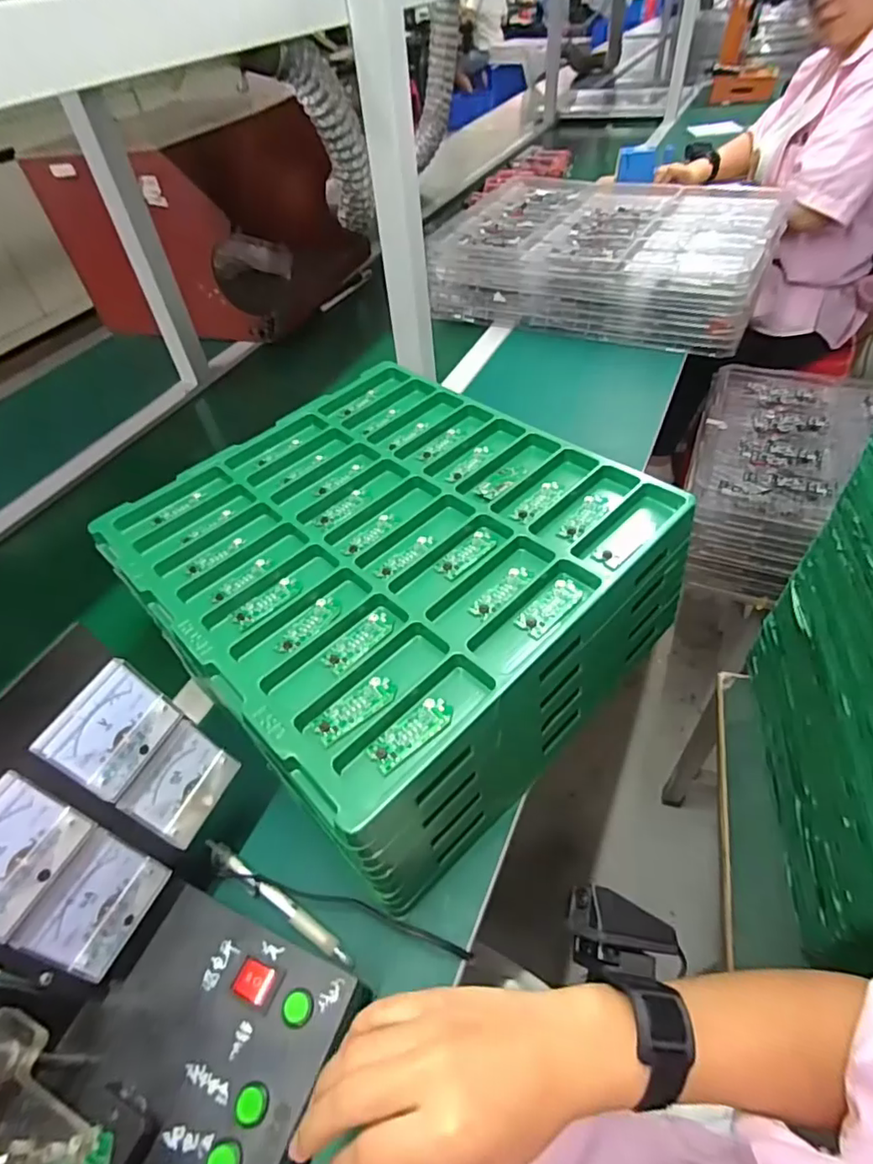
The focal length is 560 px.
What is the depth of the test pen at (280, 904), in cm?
41.1
